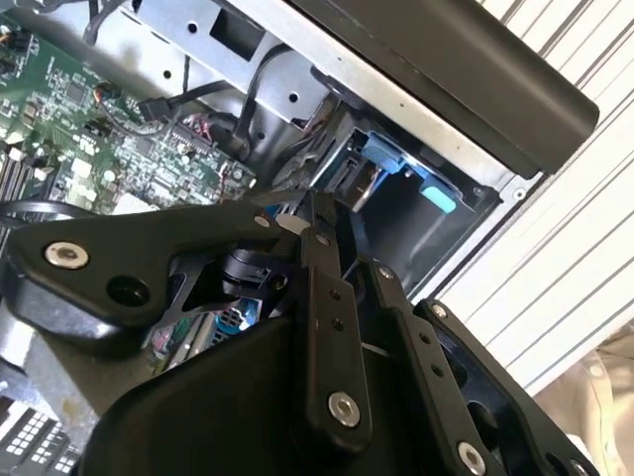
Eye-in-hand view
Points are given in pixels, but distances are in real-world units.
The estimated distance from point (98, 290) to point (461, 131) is 134 millimeters.
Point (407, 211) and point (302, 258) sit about 159 millimeters from each other.
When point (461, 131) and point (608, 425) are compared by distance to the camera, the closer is point (461, 131).
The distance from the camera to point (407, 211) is 250 millimeters.
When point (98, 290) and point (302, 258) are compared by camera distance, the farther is point (302, 258).
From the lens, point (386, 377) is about 85 millimeters away.
